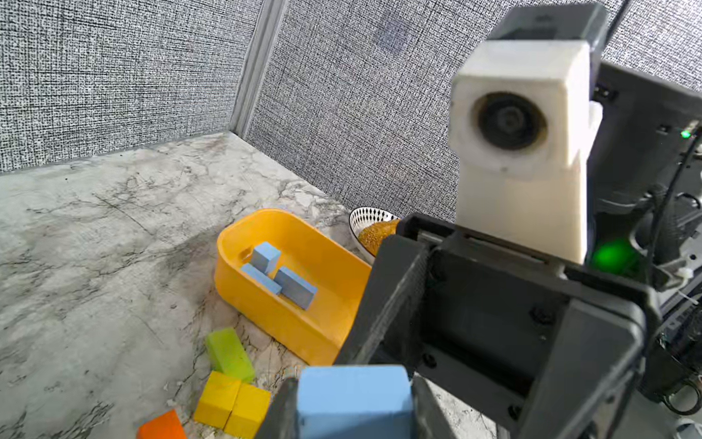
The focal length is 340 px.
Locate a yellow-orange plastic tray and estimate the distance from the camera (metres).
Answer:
(271, 317), 0.389 metres

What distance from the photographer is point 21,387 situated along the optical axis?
0.27m

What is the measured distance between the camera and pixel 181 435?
28.6 cm

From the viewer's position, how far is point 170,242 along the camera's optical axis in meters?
0.45

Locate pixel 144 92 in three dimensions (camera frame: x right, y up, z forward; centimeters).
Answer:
(-36.4, 21.0, 58.5)

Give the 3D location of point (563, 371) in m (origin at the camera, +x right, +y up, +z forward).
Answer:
(0.058, -0.039, 0.097)

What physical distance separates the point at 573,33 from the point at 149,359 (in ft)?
1.28

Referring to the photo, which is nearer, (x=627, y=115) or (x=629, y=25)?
(x=627, y=115)

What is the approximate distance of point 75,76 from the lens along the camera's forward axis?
471 millimetres

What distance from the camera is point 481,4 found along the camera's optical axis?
2.143 ft

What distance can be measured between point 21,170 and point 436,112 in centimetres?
69.6

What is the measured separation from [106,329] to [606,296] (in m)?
0.40

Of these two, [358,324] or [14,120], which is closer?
[358,324]

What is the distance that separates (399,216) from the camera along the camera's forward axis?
2.714 ft

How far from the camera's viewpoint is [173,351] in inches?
13.72

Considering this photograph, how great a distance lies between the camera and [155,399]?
0.31 metres

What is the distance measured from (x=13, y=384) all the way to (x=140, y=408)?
9.3 cm

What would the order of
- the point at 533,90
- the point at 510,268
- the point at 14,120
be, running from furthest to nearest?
the point at 14,120
the point at 510,268
the point at 533,90
